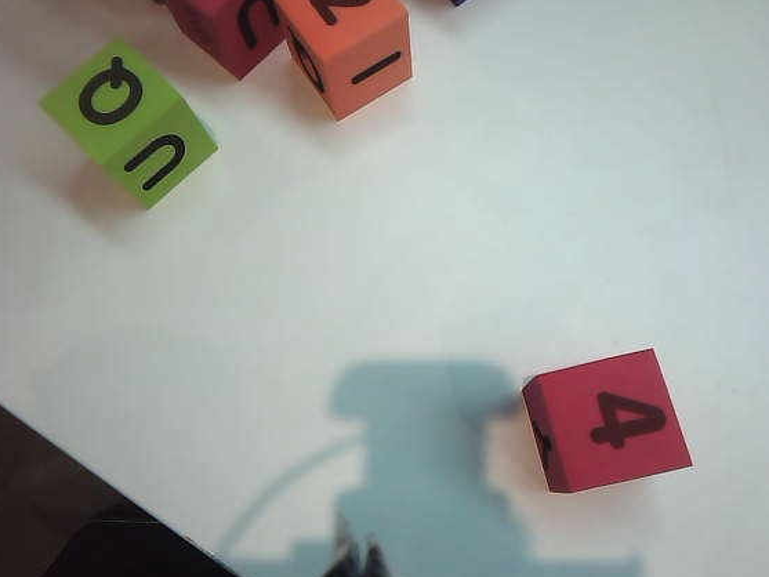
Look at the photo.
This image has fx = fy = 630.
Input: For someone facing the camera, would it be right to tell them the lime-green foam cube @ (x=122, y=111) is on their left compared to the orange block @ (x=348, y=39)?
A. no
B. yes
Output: A
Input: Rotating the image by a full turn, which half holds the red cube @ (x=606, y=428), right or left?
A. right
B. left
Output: A
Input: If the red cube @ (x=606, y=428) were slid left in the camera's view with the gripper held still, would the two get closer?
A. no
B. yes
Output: B
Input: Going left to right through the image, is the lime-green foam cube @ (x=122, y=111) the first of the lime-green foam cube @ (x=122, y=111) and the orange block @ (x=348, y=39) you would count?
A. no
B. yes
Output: B
